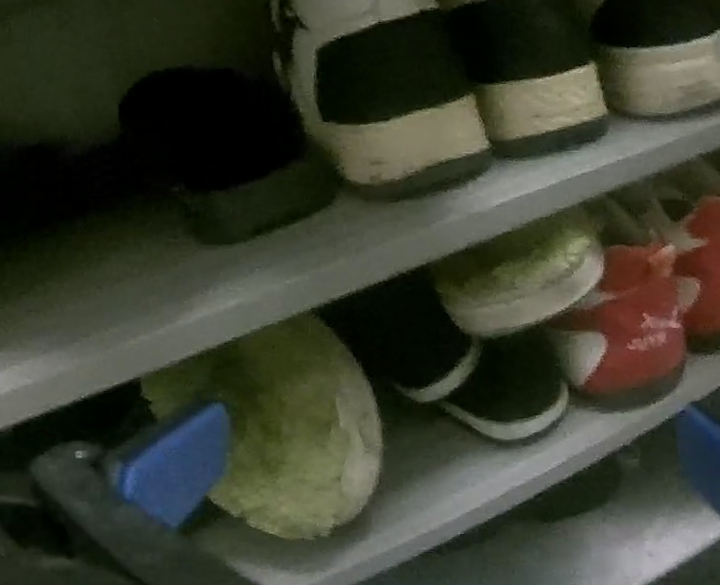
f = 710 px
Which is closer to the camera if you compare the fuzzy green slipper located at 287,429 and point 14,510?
point 14,510
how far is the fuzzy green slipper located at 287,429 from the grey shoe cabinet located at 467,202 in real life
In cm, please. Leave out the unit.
15
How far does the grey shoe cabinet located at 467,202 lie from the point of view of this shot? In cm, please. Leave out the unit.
34
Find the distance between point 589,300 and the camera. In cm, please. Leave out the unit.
41
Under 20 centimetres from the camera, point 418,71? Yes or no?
no
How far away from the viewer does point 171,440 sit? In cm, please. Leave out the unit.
12
